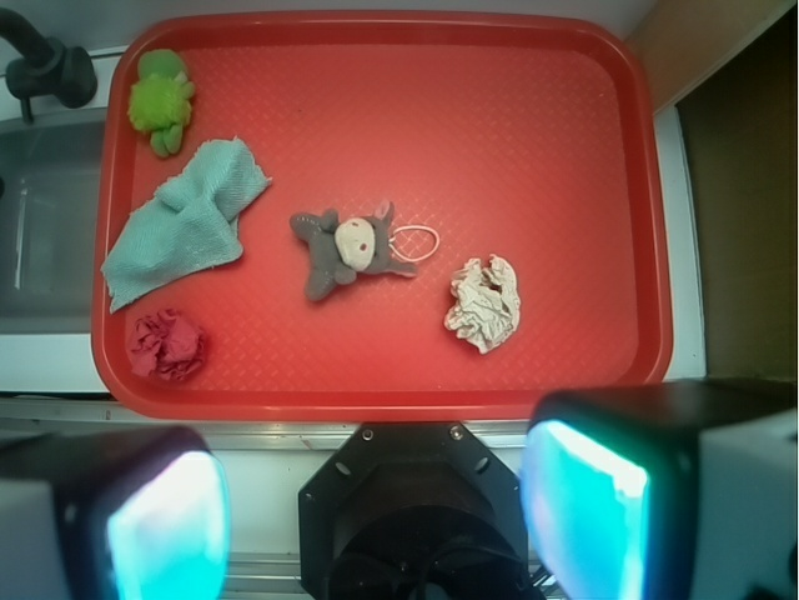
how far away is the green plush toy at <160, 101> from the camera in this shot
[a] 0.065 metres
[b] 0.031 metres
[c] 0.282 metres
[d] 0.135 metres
c

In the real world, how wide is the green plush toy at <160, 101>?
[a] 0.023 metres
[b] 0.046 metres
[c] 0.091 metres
b

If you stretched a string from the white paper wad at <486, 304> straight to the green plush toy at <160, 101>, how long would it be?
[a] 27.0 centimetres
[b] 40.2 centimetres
a

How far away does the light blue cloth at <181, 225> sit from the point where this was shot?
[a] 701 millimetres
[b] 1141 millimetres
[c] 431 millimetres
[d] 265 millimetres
d

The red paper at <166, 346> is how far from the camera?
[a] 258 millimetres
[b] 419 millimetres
a

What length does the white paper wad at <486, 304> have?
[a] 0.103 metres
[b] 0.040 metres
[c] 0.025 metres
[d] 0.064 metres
d

